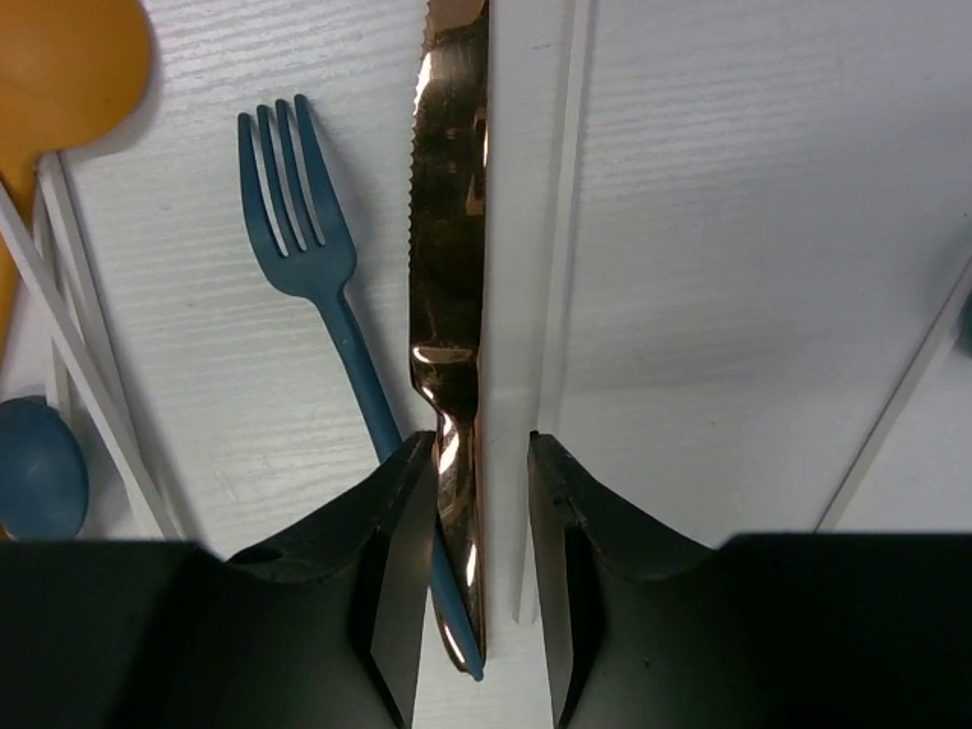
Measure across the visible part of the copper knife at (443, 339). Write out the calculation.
True span ≈ 1.9 cm
Endpoints: (408, 339), (480, 339)
Span in pixels = 480 − 408 = 72 px
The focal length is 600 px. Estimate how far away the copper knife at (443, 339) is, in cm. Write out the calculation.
Depth = focal length × true span ÷ span in pixels = 600 × 1.9 ÷ 72 = 15.8 cm
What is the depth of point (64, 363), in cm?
16.8
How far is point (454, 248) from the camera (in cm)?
15.2
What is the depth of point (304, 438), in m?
0.17
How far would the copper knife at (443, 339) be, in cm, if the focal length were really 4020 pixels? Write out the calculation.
Depth = focal length × true span ÷ span in pixels = 4020 × 1.9 ÷ 72 = 106.1 cm
